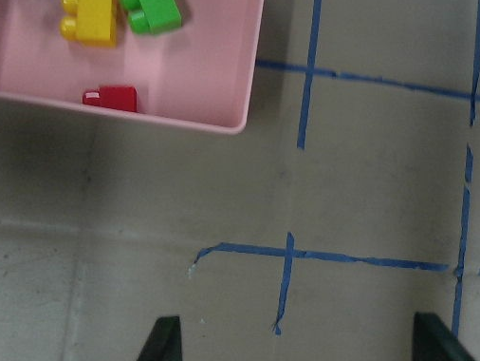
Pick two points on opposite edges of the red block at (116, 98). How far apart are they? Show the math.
Real span ≈ 6.2 cm
Endpoints: (83, 98), (136, 98)
Span in pixels = 136 - 83 = 53 px
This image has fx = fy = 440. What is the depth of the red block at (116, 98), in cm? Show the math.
Depth = focal length * real span / span in pixels = 440 * 6.2 / 53 = 51.5 cm
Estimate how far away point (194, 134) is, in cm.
54.4
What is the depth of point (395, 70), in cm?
59.0
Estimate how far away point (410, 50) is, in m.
0.595
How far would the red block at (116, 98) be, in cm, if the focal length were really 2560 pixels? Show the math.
Depth = focal length * real span / span in pixels = 2560 * 6.2 / 53 = 299.5 cm
